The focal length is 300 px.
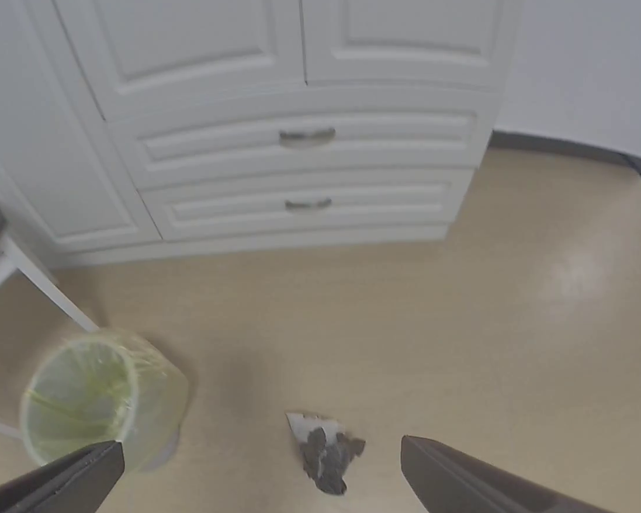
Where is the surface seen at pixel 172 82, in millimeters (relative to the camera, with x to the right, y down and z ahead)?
(-251, -324, 471)

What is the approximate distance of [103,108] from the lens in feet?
1.537

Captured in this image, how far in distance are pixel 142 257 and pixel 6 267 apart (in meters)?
0.466

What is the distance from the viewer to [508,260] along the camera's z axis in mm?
862

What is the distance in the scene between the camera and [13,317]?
2.142ft

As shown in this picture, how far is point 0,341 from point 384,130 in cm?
123.3

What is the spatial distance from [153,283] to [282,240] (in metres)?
0.388

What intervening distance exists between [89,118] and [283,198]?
46.1 cm

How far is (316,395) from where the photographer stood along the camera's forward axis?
0.591m

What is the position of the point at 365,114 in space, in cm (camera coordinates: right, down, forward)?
(9.3, -27.3, 57.4)

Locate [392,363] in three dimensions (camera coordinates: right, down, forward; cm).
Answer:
(16.5, 22.9, 64.5)

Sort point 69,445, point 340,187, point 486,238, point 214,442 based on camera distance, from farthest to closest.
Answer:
point 486,238 → point 340,187 → point 214,442 → point 69,445

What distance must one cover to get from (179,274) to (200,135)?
1.345 feet

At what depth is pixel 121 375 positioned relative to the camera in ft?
1.454

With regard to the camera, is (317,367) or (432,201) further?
(432,201)

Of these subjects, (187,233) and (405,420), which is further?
(187,233)

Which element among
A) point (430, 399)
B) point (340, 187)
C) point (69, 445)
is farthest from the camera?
point (340, 187)

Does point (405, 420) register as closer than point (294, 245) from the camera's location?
Yes

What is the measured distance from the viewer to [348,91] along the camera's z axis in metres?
0.537

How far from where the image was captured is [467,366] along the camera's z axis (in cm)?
64.6

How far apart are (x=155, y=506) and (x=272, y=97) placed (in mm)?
819

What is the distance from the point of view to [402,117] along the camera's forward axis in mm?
586

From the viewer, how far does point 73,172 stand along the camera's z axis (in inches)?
21.66
